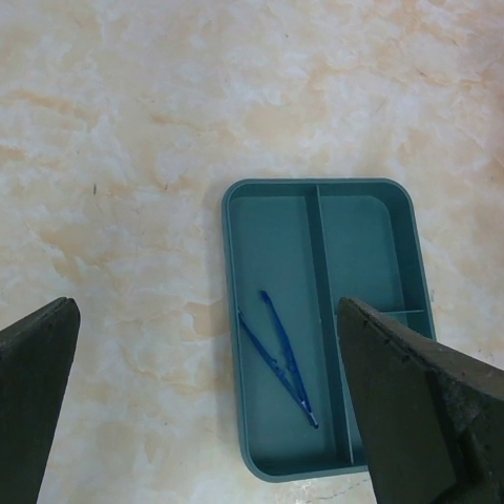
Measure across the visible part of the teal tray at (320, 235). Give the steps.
Physical span ≈ 21.8 cm
Edge pixels: (320, 179), (342, 472)
Span in pixels = sqrt((342 - 320)^2 + (472 - 179)^2) = 294 px
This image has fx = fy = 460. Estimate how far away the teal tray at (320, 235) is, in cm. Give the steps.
Distance = focal length * physical span / span in pixels = 460 * 21.8 / 294 = 34.1 cm
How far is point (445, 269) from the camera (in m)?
0.384
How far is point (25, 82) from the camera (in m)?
0.367
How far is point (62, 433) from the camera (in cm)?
31.2
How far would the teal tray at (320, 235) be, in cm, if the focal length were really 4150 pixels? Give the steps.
Distance = focal length * physical span / span in pixels = 4150 * 21.8 / 294 = 307.7 cm
